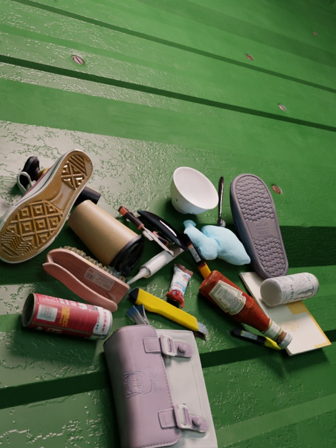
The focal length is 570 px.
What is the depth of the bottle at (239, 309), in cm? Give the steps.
Edge pixels: (204, 277), (289, 343)
Real size parallel to the image plane ≈ 21.3 cm
Size in pixels = √((289 - 204)² + (343 - 277)²) = 108 px
Distance = focal length × real size / size in pixels = 570 × 21.3 / 108 = 112.4 cm
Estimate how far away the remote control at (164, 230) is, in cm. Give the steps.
Edge pixels: (137, 212), (186, 247)
Real size parallel to the image plane ≈ 12.2 cm
Size in pixels = √((186 - 137)² + (247 - 212)²) = 60 px
Distance = focal length × real size / size in pixels = 570 × 12.2 / 60 = 115.9 cm
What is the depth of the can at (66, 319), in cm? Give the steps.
Edge pixels: (22, 309), (111, 326)
Real size parallel to the image plane ≈ 14.2 cm
Size in pixels = √((111 - 22)² + (326 - 309)²) = 91 px
Distance = focal length × real size / size in pixels = 570 × 14.2 / 91 = 88.9 cm
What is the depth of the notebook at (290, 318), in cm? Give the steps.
Edge pixels: (251, 271), (305, 352)
Real size parallel to the image plane ≈ 21.1 cm
Size in pixels = √((305 - 251)² + (352 - 271)²) = 97 px
Distance = focal length × real size / size in pixels = 570 × 21.1 / 97 = 124.0 cm
